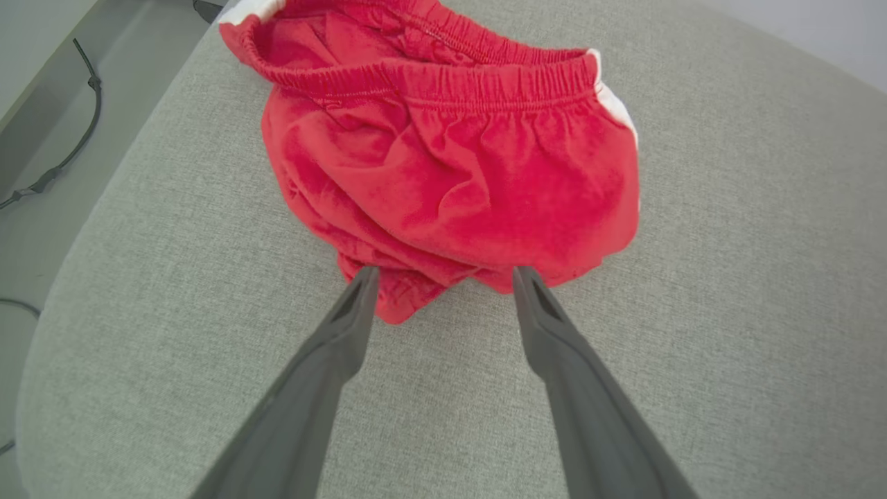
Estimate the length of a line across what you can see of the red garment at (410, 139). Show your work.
Actual size: about 15.8 cm
Edge pixels: (275, 172), (611, 92)
Apparent size = sqrt((611 - 275)^2 + (172 - 92)^2) = 345 px
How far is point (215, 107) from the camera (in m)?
0.19
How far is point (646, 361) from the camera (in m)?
0.16
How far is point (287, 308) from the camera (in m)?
0.16
